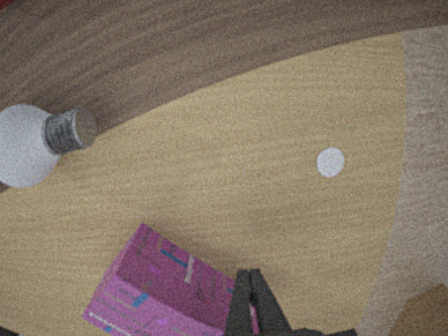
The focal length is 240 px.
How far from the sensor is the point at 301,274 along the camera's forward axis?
200mm

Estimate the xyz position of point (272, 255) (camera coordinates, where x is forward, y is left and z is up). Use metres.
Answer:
(0.191, -0.040, -0.073)

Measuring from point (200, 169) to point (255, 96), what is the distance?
0.061 meters

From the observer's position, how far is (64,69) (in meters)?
0.139

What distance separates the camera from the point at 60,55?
0.446ft

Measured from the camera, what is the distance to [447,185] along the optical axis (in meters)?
0.968

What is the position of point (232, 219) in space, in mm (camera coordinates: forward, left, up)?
(179, -7, -38)

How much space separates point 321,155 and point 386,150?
0.198 ft

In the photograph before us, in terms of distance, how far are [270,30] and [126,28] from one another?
0.094m

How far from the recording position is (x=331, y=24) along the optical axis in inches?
5.29

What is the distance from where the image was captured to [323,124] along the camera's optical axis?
6.19 inches

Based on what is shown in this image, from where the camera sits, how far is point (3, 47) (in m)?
0.127

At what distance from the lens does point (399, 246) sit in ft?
3.536

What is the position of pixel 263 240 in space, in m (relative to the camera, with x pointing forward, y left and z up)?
(0.186, -0.032, -0.058)

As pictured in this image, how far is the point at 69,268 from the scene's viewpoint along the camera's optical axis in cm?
19.8

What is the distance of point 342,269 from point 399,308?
1892mm

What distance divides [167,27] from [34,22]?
115 millimetres
